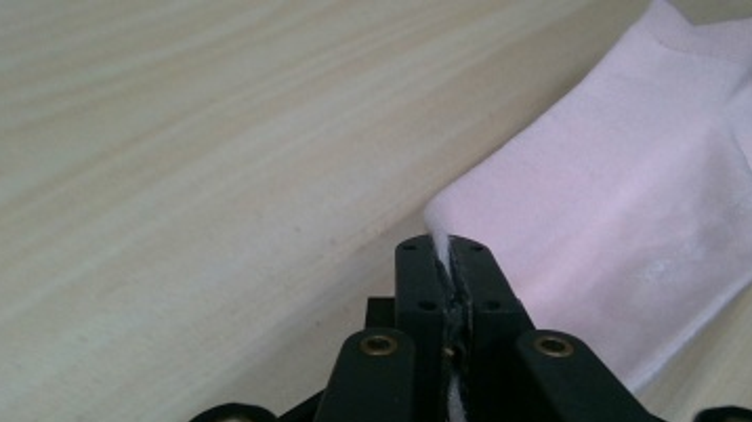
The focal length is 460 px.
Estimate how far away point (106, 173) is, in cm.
15.3
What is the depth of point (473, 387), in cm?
8.1
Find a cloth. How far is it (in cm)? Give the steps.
Pixel: (635, 206)
Edges: (573, 91), (751, 280)
Size in the image = √((751 − 573)² + (280 − 91)²) = 260 px
Real size ≈ 7.8 cm
Distance from the camera = focal length × real size / size in the image = 460 × 7.8 / 260 = 13.8 cm
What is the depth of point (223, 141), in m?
0.17
